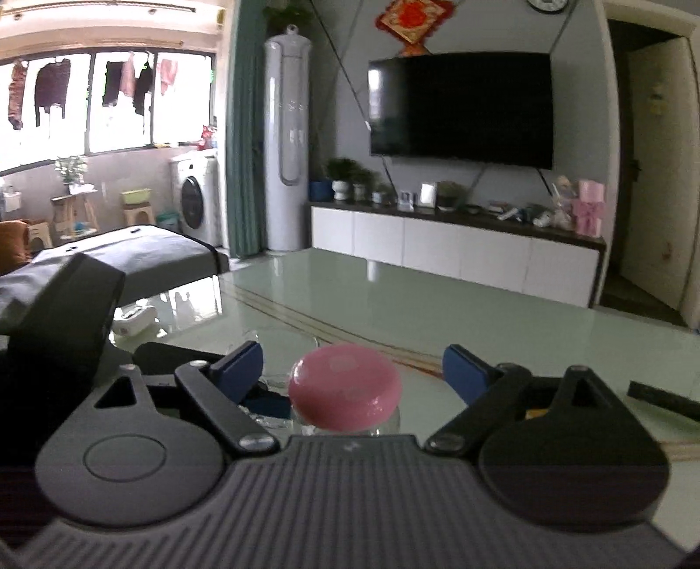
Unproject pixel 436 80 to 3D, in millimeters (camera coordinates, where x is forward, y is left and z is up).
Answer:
(1670, -492, 1179)

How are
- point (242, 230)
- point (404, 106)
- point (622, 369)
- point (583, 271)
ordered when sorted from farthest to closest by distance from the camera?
point (242, 230) → point (404, 106) → point (583, 271) → point (622, 369)

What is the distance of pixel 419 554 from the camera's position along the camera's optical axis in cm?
3.2

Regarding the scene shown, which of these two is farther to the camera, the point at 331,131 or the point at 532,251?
the point at 331,131

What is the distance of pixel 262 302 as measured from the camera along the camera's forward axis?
61.0 centimetres

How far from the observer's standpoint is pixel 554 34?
1.207m

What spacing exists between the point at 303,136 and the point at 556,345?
2.197 m

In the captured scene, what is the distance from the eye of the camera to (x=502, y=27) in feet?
4.519

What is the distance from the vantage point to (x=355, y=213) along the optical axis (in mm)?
2026

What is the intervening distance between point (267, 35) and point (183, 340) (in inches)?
104.25

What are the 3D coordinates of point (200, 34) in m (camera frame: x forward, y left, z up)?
(2.350, 1.558, 2.450)

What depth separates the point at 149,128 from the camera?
91.00 inches

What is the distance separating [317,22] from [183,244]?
2.235 meters

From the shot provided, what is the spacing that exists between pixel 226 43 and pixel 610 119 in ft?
8.640

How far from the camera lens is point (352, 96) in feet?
6.938

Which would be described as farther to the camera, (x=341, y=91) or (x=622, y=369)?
(x=341, y=91)

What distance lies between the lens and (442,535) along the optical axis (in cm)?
3.5

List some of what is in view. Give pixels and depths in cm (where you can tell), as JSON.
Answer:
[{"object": "white TV cabinet", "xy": [455, 250], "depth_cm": 172.8}, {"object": "pink cap", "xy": [345, 385]}, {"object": "dark remote", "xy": [665, 398]}]
